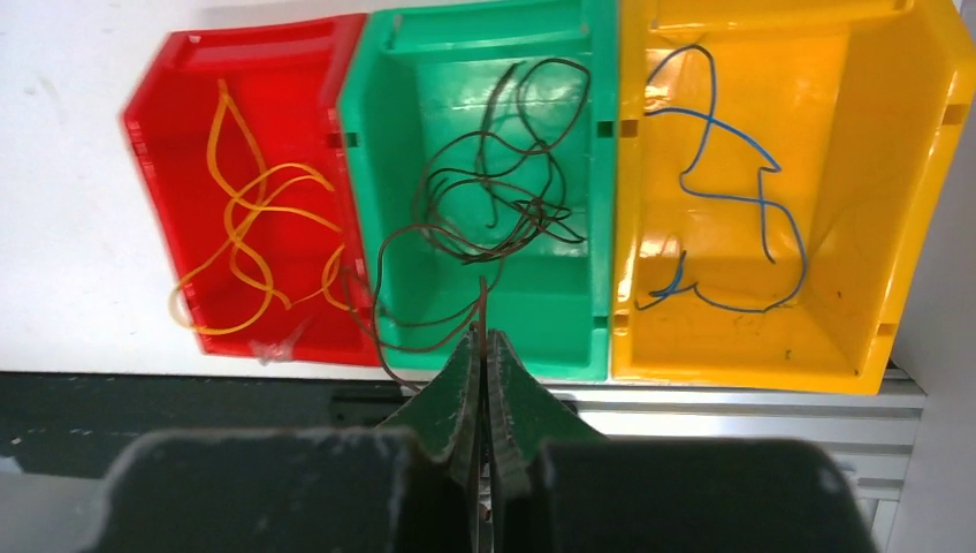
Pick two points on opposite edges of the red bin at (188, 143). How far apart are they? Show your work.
Physical span ≈ 17.8 cm
Opposite edges: (243, 29), (254, 355)
Apparent span = √((254 − 243)² + (355 − 29)²) = 326 px
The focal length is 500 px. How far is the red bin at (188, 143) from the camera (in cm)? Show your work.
Depth = focal length × physical span ÷ apparent span = 500 × 17.8 ÷ 326 = 27.3 cm
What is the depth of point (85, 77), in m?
0.327
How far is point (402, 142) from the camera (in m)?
0.265
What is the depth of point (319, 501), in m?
0.030
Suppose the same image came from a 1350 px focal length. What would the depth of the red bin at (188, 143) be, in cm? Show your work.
Depth = focal length × physical span ÷ apparent span = 1350 × 17.8 ÷ 326 = 73.7 cm
